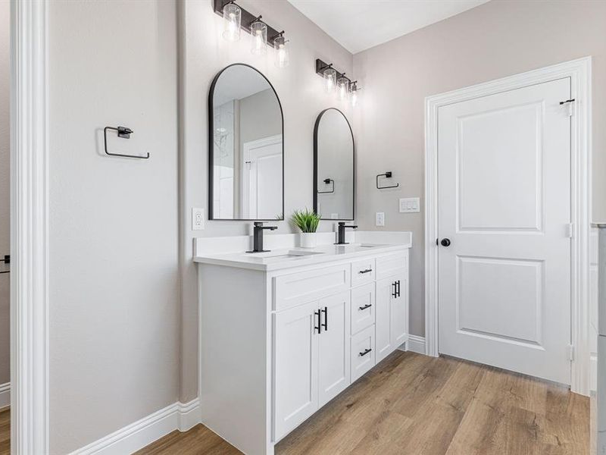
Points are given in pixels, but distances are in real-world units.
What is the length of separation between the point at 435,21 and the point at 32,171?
2964 millimetres

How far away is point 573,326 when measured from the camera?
2.22 meters

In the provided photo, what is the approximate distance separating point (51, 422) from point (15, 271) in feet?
2.10

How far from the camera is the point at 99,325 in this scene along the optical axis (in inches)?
58.8

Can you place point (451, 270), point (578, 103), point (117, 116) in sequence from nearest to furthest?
point (117, 116)
point (578, 103)
point (451, 270)

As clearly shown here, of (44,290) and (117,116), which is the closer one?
(44,290)

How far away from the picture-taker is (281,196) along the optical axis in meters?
2.37

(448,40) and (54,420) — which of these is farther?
(448,40)

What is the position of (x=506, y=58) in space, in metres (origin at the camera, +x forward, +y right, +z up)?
(2.45, 1.47, 1.22)

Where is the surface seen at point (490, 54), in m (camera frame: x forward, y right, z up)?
(2.52, 1.39, 1.28)

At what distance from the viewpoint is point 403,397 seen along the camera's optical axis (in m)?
2.09

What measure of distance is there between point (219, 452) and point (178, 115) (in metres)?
1.72

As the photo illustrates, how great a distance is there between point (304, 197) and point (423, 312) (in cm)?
138

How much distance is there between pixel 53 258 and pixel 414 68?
9.46 feet

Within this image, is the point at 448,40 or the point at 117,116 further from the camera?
the point at 448,40

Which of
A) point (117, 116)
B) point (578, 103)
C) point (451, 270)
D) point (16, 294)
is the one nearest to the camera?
point (16, 294)

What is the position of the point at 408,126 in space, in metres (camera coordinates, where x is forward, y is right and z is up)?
(2.86, 0.90, 0.86)

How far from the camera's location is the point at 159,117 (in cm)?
171

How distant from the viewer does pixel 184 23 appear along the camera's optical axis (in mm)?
1766

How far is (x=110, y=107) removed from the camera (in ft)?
5.06

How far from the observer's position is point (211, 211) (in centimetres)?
188

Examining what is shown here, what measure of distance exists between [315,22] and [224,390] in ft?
8.98

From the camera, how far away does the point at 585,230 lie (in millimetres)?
2168
